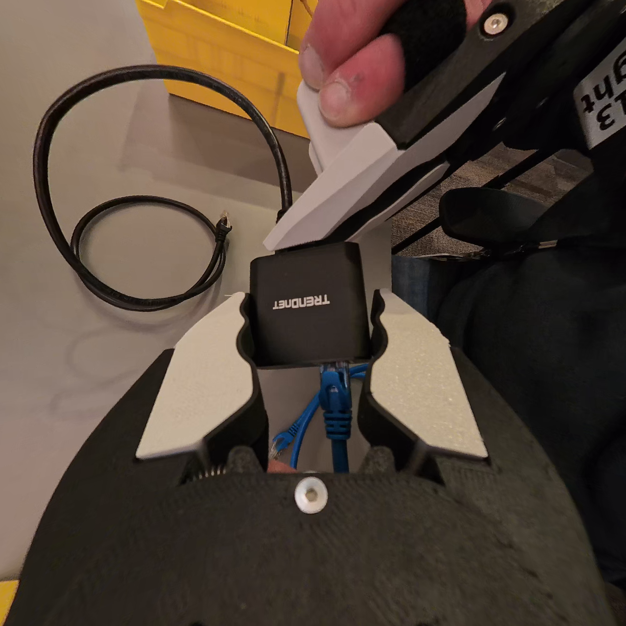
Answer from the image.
### Of the point at (245, 53) and the point at (540, 84), which has the smaller depth? Reply in plain English.
Between the point at (540, 84) and the point at (245, 53), the nearer to the camera turns out to be the point at (540, 84).

### What's the spatial distance between the point at (540, 84) and the point at (202, 67)? Reply in plain English.
The distance separating the point at (540, 84) and the point at (202, 67) is roughly 33.4 cm.

### Figure out whether the point at (618, 7) or the point at (202, 67) is nearer the camera. Reply in plain English.
Comparing the point at (202, 67) with the point at (618, 7), the nearer to the camera is the point at (618, 7).

### Verify: the point at (268, 349) has smaller depth from the camera than the point at (311, 170).
yes

### What's the camera depth reading for the point at (77, 195)? Reply in plain English.
The distance from the camera to the point at (77, 195) comes out to 27.0 cm.

### Distance, the point at (77, 195) to the point at (311, 170)? Reply in plain English.
Measured in 3D, the distance from the point at (77, 195) to the point at (311, 170) is 26.9 cm.

